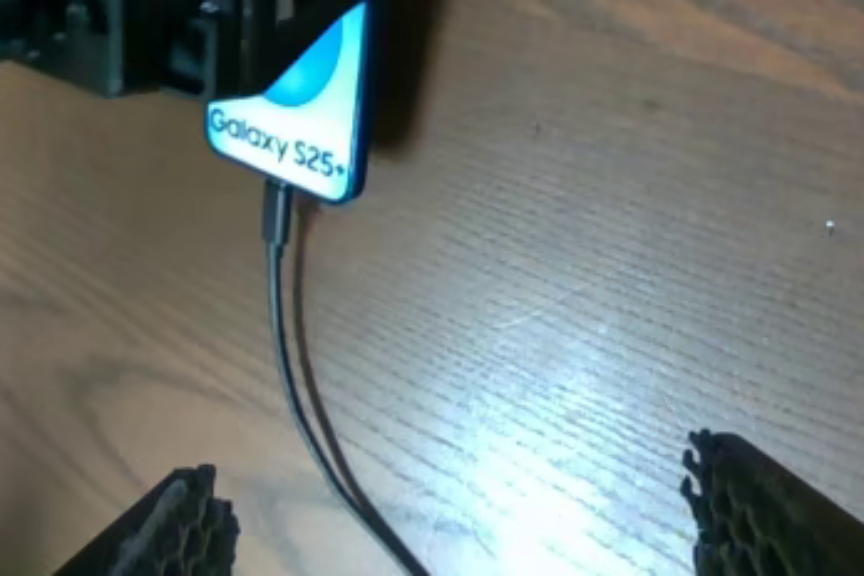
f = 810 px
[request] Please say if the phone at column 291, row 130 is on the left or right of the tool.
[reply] Left
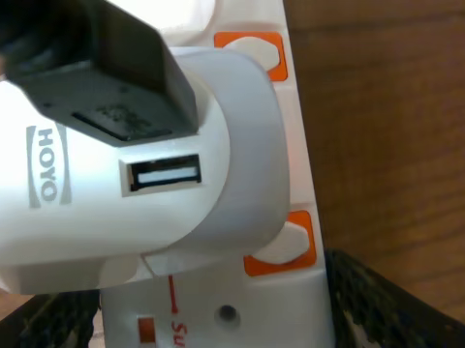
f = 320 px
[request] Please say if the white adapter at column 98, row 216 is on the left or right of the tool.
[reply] Left
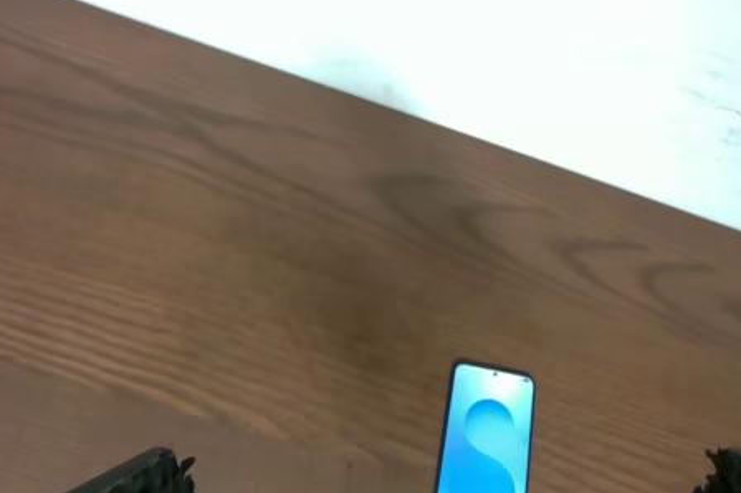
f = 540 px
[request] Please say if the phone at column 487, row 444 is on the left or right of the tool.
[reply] Right
